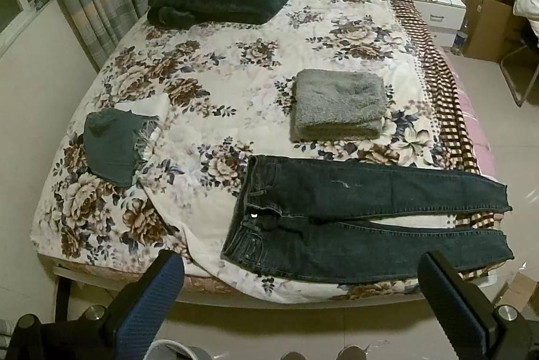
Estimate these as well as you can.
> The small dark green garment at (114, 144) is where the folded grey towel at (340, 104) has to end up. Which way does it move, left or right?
left
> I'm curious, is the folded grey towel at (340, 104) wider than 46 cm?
no
